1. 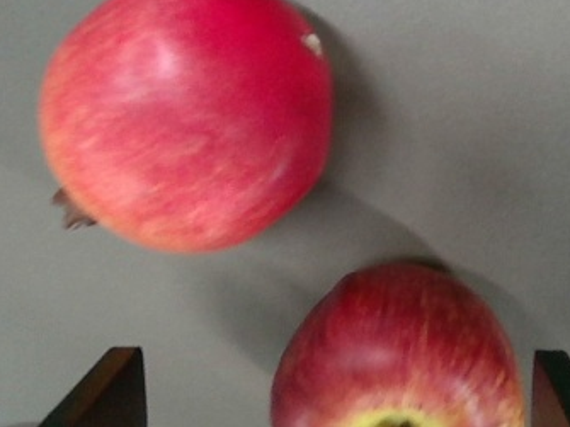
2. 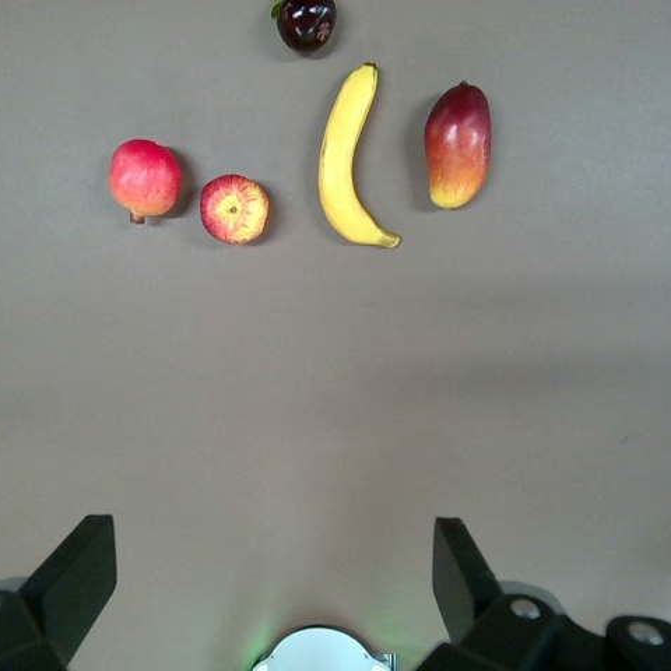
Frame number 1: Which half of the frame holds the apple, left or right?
right
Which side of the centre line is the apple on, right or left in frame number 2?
left
